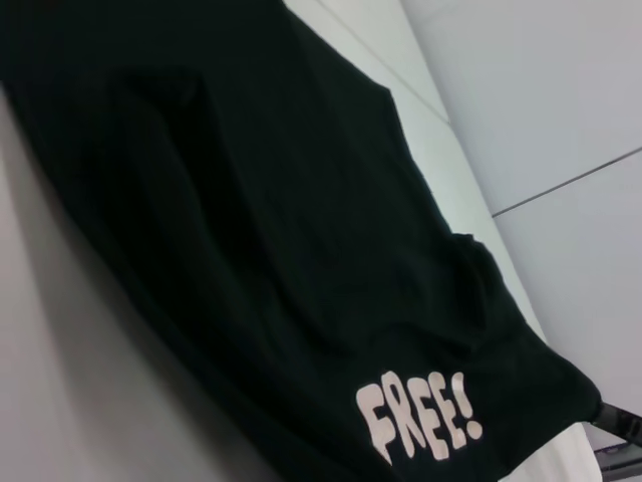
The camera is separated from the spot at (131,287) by 0.231 meters.
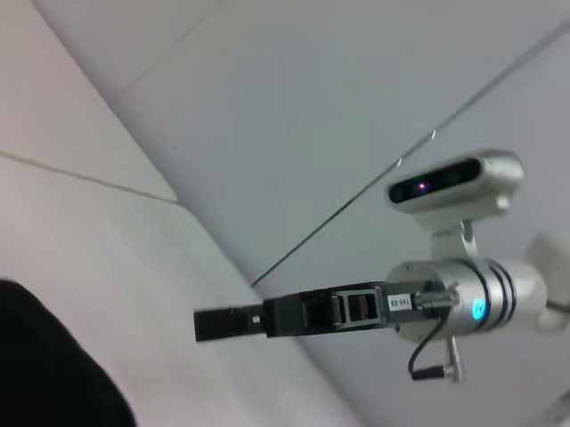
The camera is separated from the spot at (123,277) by 0.483 meters.
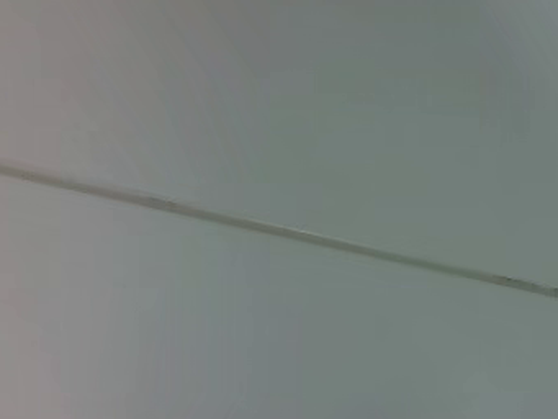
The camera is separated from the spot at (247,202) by 0.331 meters.
